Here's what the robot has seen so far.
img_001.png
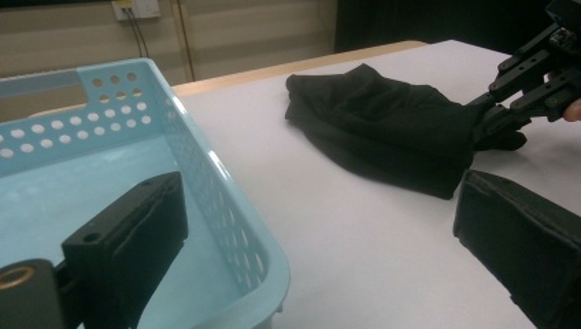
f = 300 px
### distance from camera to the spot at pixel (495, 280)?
The spot at pixel (495, 280) sits about 7.6 inches away.

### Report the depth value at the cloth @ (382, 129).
That's 11.1 inches.

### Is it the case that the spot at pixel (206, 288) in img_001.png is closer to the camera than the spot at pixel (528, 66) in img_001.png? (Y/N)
Y

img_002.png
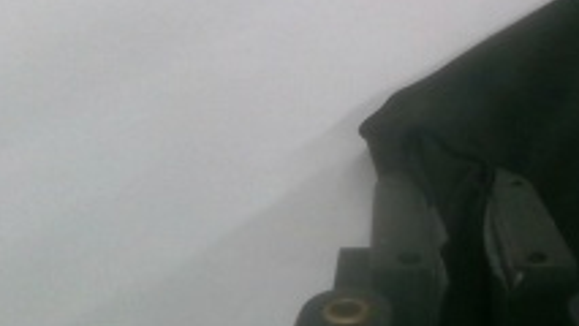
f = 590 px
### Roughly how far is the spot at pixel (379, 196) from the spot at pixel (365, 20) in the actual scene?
Straight line: 2.2 inches.

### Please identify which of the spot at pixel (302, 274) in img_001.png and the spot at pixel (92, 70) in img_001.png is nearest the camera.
Looks like the spot at pixel (302, 274) in img_001.png.

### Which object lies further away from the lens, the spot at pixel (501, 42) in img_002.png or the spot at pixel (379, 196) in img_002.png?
I'd go with the spot at pixel (501, 42) in img_002.png.

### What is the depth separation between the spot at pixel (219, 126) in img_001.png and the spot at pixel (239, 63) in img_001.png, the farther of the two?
By about 49.1 inches.

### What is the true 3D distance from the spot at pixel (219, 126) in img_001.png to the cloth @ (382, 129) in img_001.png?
I get 7.3 inches.

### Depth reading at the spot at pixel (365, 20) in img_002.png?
5.6 inches.

